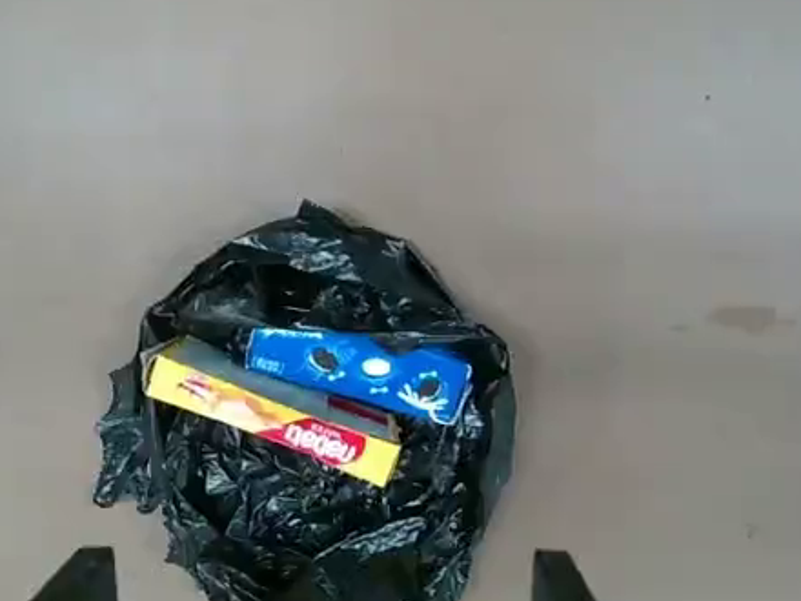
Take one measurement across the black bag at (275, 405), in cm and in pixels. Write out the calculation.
Actual span ≈ 32.8 cm
Edges: (141, 332), (486, 521)
Span in the image = √((486 - 141)² + (521 - 332)²) = 393 px
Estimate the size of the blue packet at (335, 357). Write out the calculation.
Actual span ≈ 17.6 cm
Edges: (252, 335), (467, 394)
Span in the image = √((467 - 252)² + (394 - 335)²) = 223 px
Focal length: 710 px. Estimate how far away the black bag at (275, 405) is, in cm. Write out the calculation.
Depth = focal length · actual span / span in the image = 710 · 32.8 / 393 = 59.3 cm
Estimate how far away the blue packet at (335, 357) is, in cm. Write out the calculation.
Depth = focal length · actual span / span in the image = 710 · 17.6 / 223 = 56.0 cm
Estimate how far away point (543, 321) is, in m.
0.615
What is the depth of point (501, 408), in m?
0.567
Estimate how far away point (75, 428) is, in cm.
63.9
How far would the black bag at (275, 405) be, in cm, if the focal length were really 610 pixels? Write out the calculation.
Depth = focal length · actual span / span in the image = 610 · 32.8 / 393 = 50.9 cm
